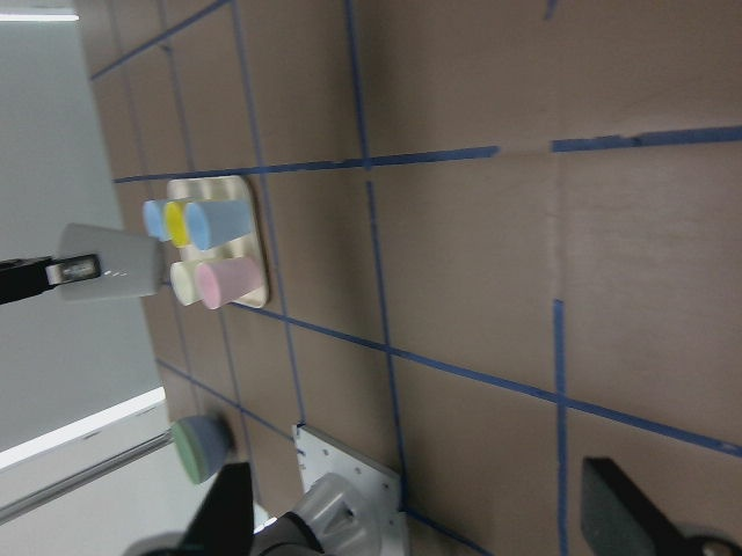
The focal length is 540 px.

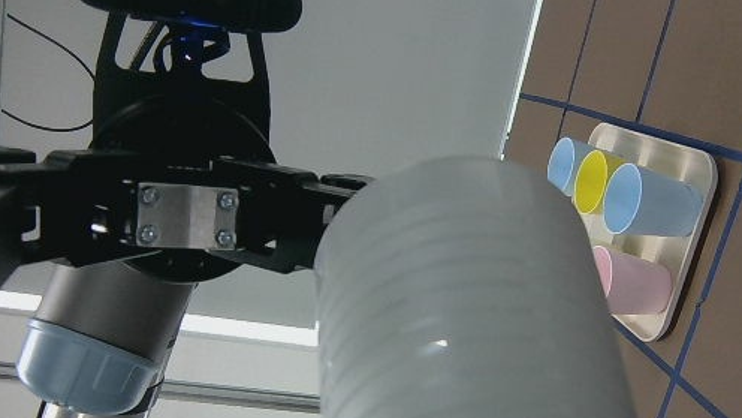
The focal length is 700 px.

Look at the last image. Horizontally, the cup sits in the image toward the right.
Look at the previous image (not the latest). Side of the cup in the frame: left.
